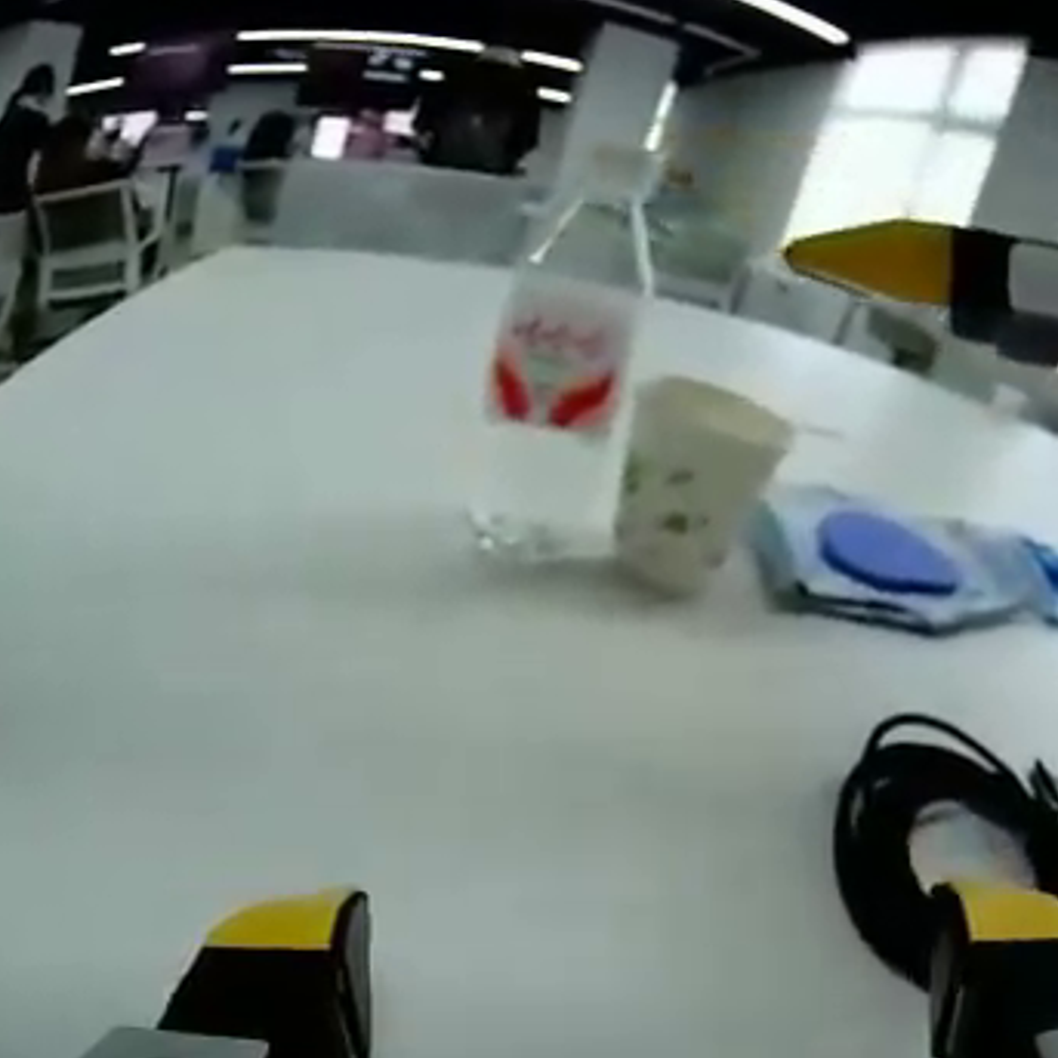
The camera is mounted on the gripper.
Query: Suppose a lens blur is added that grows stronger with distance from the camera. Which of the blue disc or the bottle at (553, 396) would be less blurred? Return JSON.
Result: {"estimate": "the bottle"}
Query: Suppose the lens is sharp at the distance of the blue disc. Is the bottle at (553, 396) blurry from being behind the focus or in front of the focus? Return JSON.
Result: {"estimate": "in front of the focus"}
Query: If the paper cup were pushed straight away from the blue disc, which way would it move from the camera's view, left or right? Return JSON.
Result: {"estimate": "left"}
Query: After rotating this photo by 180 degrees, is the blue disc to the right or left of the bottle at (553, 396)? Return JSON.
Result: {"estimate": "left"}
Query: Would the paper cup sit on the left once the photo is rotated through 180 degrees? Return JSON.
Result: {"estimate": "yes"}
